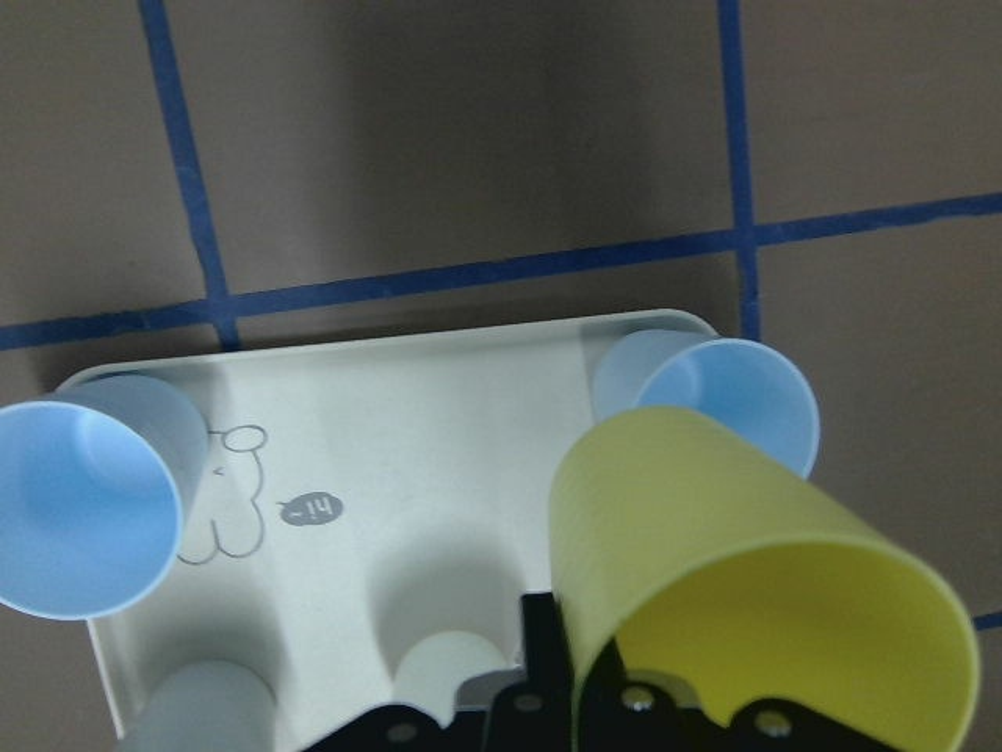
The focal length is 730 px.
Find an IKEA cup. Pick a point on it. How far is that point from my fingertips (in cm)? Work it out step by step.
Where the fingertips would meet: at (561, 639), depth ≈ 16.0 cm
IKEA cup: at (739, 383), depth ≈ 30.4 cm
Ahead = object depth - fingertip depth = 30.4 - 16.0 = 14.4 cm
Right of the fingertips ≈ 8.5 cm
Down from the fingertips ≈ -5.6 cm
Distance = √(ahead² + right² + down²) = √(14.4² + 8.5² + (-5.6)²) = 17.6 cm
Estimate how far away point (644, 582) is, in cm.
12.3
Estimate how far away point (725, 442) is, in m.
0.17
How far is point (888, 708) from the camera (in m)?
0.15
